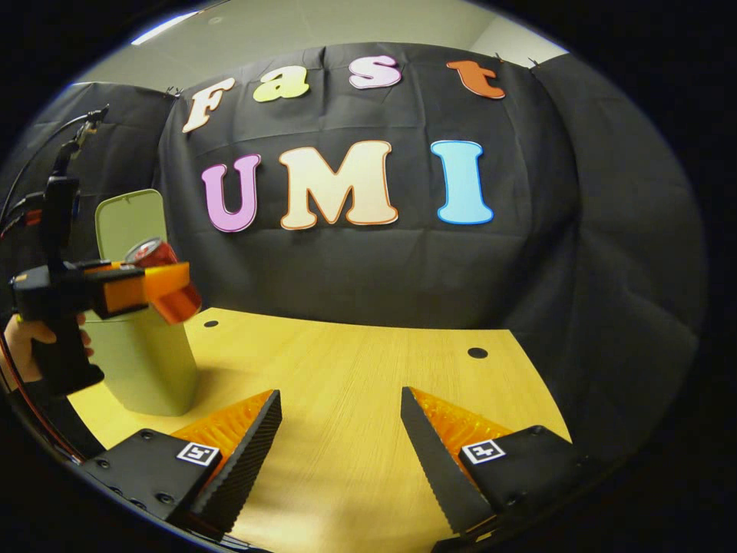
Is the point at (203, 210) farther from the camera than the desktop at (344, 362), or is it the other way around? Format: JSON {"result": "point at (203, 210)"}
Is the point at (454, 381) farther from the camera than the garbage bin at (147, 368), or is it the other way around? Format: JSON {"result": "point at (454, 381)"}
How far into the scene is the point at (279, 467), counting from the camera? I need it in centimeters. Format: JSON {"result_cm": 22.4}
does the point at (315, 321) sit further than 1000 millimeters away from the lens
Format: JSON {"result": false}
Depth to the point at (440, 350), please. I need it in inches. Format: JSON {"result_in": 22.1}
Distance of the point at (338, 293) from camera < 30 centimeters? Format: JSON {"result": false}
